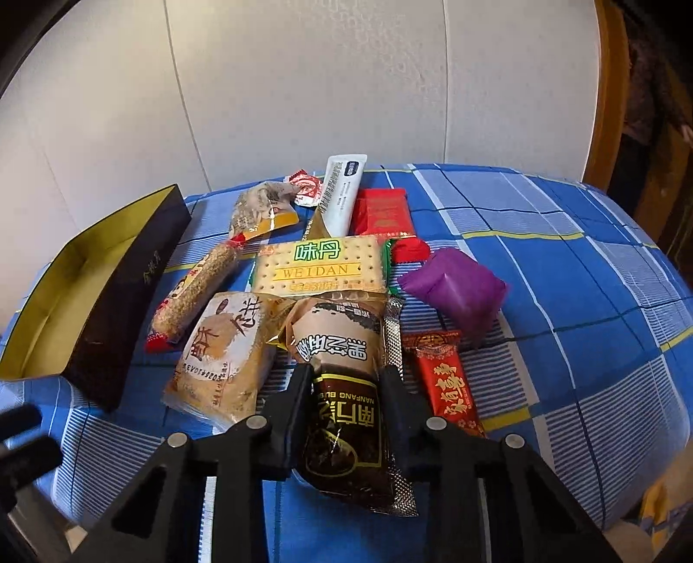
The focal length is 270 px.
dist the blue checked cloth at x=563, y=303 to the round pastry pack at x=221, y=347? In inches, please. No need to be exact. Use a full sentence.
Measured in 3D, the distance from the blue checked cloth at x=563, y=303 to the round pastry pack at x=221, y=347 is 9 inches.
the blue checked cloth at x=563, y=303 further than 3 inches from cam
yes
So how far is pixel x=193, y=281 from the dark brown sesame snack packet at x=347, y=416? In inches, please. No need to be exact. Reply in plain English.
Straight-line distance, pixel x=193, y=281 to the dark brown sesame snack packet at x=347, y=416: 6 inches.
